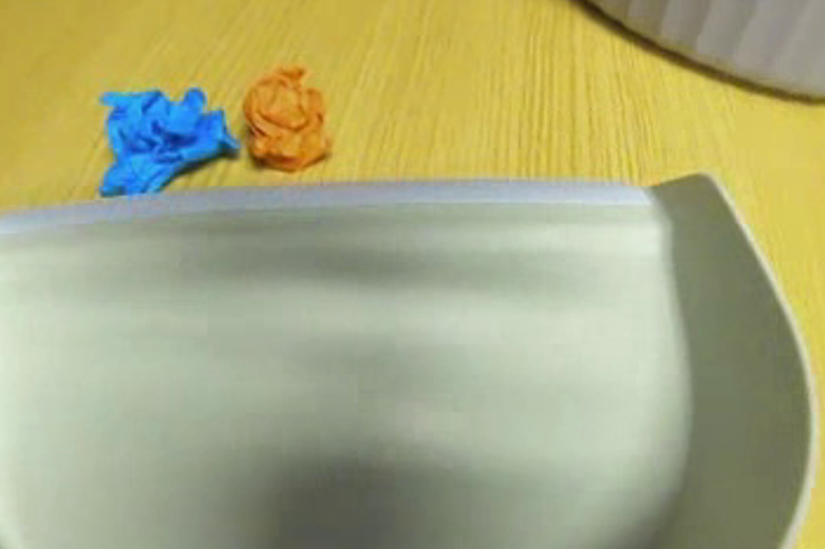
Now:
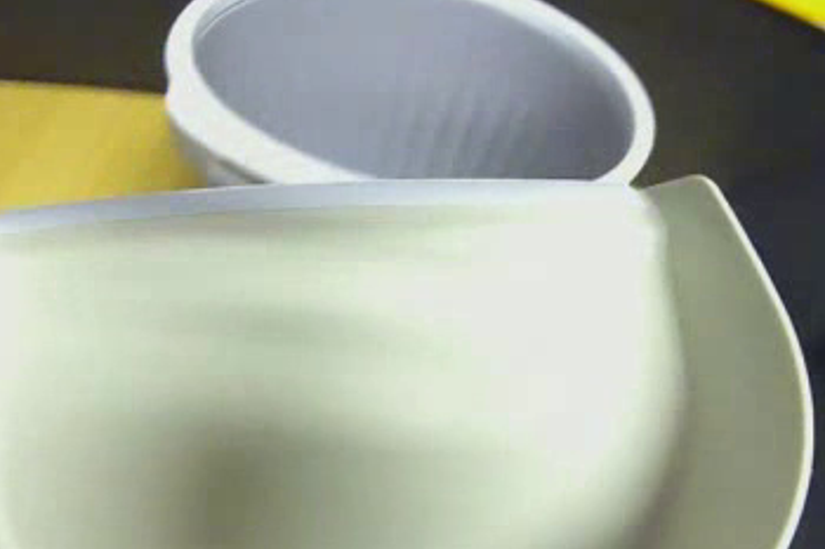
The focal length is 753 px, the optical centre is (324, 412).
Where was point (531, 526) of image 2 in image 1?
moved
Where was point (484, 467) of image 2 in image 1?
moved
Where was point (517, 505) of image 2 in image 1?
moved
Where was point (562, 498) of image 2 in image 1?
moved
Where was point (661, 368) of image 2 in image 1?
moved
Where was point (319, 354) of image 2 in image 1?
moved
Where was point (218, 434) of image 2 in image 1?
moved
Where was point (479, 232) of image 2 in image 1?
moved
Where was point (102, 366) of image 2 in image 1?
moved
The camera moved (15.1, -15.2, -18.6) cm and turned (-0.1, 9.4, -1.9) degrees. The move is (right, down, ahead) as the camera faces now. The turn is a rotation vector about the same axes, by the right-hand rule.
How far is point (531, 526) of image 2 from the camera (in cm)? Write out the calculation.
Match in image 1: it moved, so can't triangulate
Depth ≈ 16.5 cm
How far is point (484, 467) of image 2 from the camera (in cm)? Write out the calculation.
Match in image 1: it moved, so can't triangulate
Depth ≈ 17.1 cm
